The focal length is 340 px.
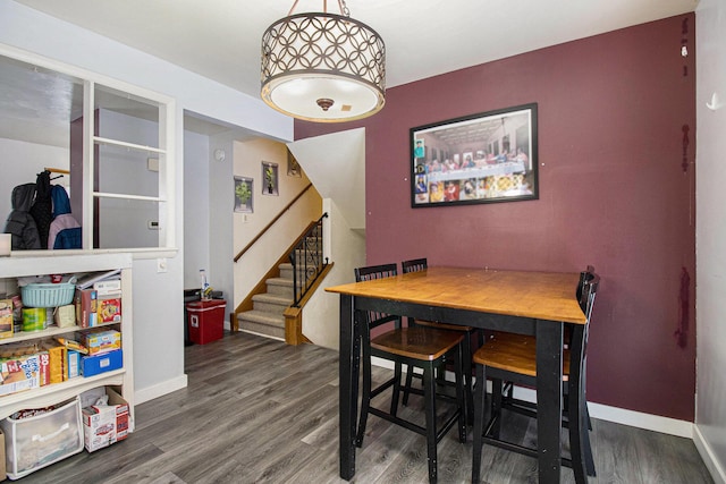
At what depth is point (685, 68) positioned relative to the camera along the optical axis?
2.01 metres

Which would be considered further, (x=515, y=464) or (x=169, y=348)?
(x=169, y=348)

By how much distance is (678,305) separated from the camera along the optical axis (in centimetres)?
203

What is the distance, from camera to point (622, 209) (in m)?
2.18

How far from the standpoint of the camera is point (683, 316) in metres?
2.02

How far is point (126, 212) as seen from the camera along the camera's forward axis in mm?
3027

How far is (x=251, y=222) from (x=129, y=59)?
222cm

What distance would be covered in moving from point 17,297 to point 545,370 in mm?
2586

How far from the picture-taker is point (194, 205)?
14.3 feet

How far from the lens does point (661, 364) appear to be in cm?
208

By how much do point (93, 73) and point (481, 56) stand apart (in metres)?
2.66

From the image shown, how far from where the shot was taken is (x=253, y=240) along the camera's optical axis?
438 cm

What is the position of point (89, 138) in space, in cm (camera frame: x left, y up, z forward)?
(183, 69, 228)

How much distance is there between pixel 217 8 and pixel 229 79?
1.00m

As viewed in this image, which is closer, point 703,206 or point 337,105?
point 337,105

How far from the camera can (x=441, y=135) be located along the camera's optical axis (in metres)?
2.81

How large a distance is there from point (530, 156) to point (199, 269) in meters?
3.91

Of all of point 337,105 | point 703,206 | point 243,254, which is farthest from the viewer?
point 243,254

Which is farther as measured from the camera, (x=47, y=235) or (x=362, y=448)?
(x=47, y=235)

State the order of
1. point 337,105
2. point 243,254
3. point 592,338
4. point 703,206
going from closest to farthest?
point 337,105
point 703,206
point 592,338
point 243,254

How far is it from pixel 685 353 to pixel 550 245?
0.94m

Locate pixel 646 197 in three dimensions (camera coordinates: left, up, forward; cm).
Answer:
(-175, 27, 212)

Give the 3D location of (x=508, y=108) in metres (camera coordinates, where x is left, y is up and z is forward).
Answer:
(-1.08, 0.99, 2.53)
